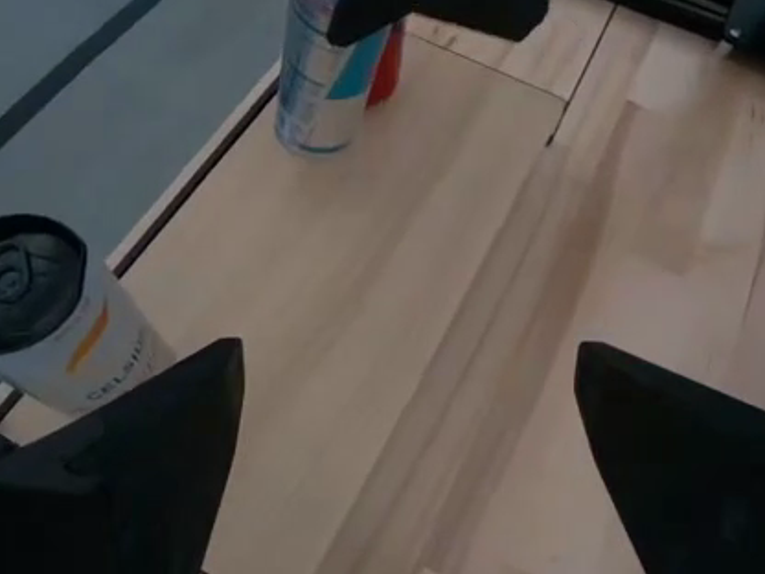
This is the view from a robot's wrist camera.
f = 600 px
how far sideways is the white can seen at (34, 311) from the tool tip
Left: 0.125 m.
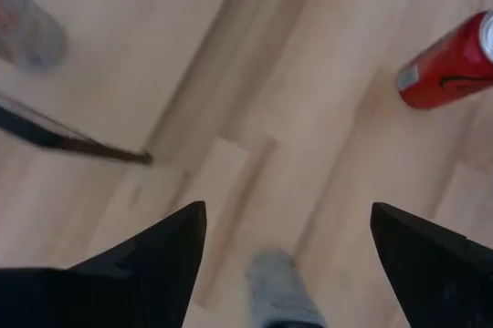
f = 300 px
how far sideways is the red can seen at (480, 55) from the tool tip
Right: 0.165 m.
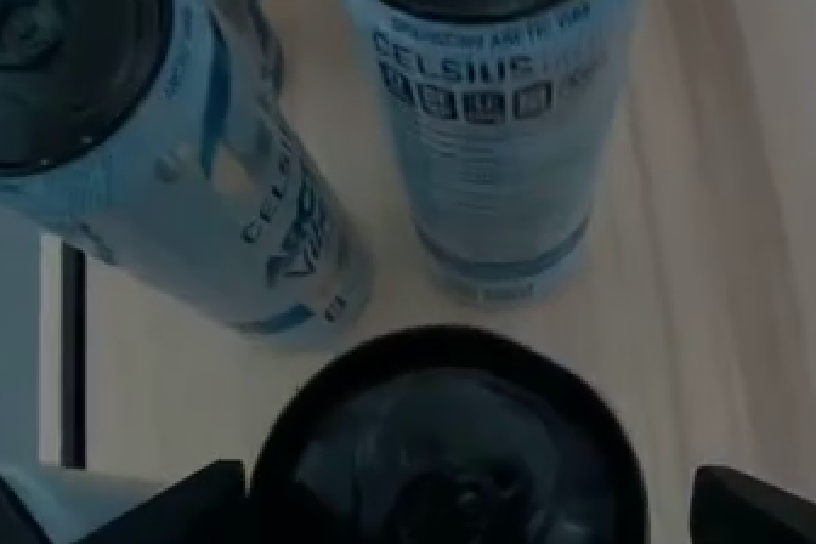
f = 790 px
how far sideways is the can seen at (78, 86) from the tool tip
Left: 0.068 m.
